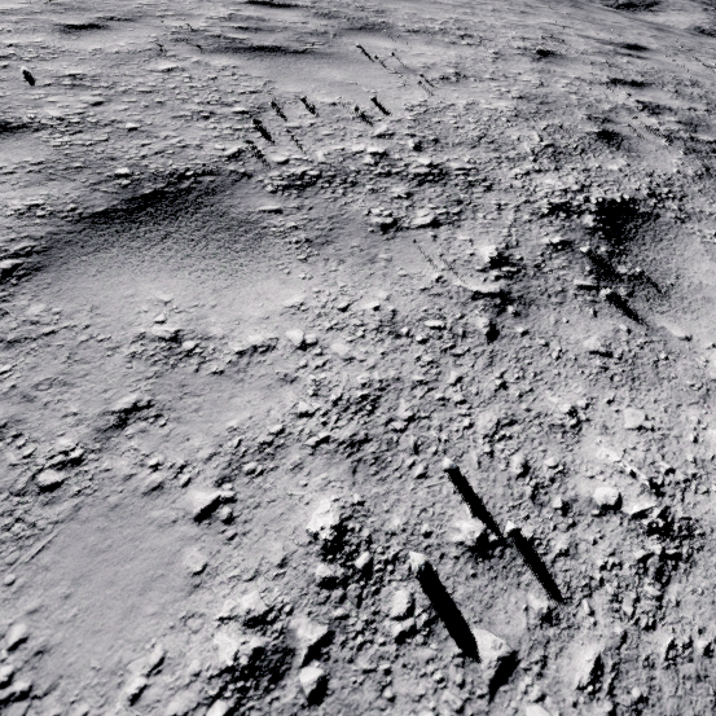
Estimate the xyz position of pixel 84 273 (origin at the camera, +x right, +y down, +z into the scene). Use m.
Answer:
(-0.93, -0.29, 1.46)

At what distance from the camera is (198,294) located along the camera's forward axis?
4.74ft

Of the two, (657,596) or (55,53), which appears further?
(55,53)

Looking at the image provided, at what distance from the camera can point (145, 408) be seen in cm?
114

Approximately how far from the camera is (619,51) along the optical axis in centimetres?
596

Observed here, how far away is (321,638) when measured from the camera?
0.83 meters

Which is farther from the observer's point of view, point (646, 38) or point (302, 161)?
point (646, 38)

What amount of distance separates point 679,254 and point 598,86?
321 centimetres

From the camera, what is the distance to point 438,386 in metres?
1.27

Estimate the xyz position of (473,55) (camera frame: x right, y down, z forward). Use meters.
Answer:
(1.22, -3.20, 4.23)

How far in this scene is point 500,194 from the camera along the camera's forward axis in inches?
84.2

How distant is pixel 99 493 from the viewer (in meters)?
0.98

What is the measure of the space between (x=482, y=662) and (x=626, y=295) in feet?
4.83

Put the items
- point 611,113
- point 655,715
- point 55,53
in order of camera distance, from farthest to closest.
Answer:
point 611,113
point 55,53
point 655,715

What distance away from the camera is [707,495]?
1096mm

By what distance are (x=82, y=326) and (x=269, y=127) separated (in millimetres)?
1692

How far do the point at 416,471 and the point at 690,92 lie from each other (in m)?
6.13

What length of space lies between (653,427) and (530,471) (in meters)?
0.46

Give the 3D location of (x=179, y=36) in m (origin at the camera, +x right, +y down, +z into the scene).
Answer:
(-1.46, -2.64, 3.40)

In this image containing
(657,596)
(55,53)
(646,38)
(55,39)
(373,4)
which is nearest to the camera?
(657,596)

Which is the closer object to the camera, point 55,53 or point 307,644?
point 307,644

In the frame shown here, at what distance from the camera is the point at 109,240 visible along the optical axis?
1.59 meters

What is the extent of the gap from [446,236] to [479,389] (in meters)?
0.85
